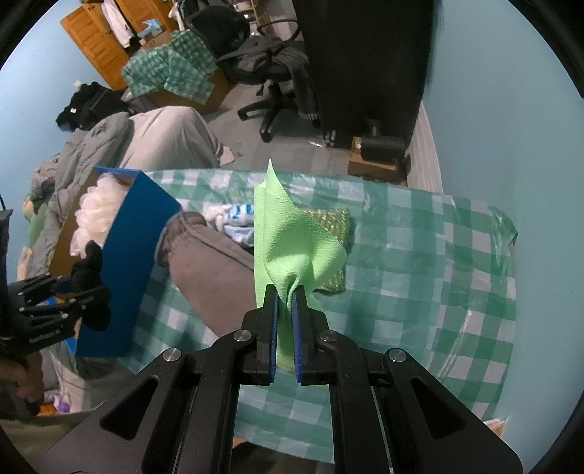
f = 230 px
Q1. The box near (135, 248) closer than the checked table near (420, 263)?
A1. no

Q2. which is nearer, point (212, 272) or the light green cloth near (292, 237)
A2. the light green cloth near (292, 237)

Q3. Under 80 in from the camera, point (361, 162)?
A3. yes

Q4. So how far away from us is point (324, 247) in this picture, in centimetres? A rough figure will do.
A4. 13 cm

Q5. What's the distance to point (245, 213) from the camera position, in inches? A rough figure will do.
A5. 11 in

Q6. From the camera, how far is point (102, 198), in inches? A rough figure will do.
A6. 11 in

